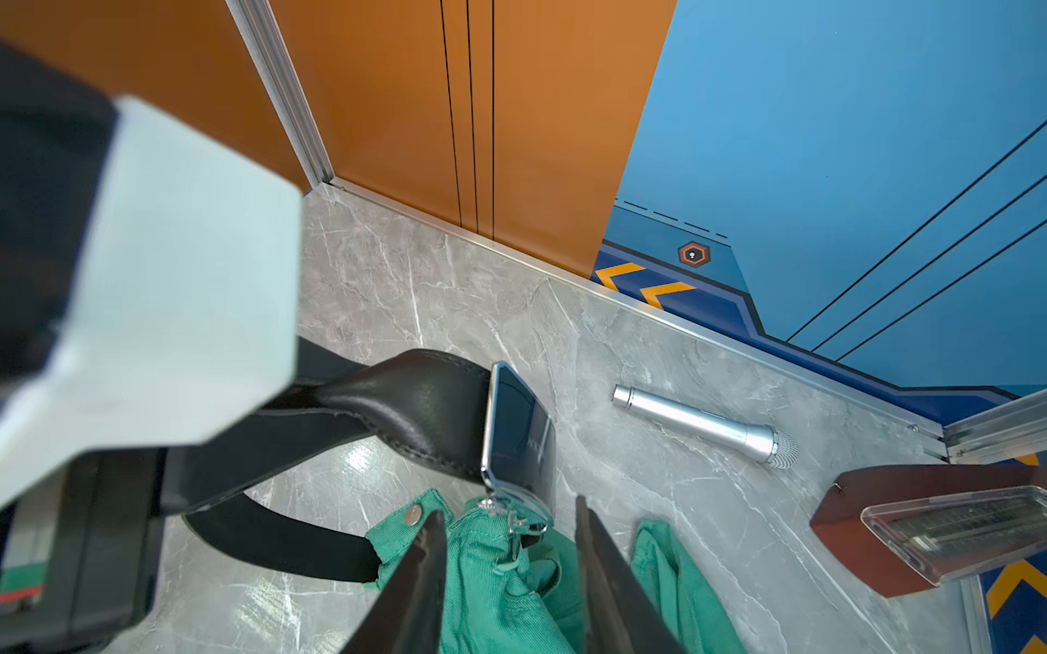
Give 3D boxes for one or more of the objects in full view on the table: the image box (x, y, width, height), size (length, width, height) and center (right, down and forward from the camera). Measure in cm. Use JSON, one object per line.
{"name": "silver microphone", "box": [612, 385, 186, 84], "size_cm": [23.0, 3.8, 4.7], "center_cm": [23.7, 12.6, 50.9]}

